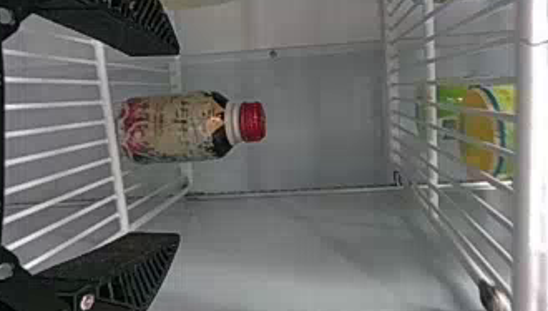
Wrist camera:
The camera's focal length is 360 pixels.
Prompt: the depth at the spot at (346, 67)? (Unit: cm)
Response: Around 46.6 centimetres.

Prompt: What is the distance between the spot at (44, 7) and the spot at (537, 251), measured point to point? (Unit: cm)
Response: Estimated: 20.4 centimetres.

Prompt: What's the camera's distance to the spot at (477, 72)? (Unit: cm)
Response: Depth: 45.3 centimetres.

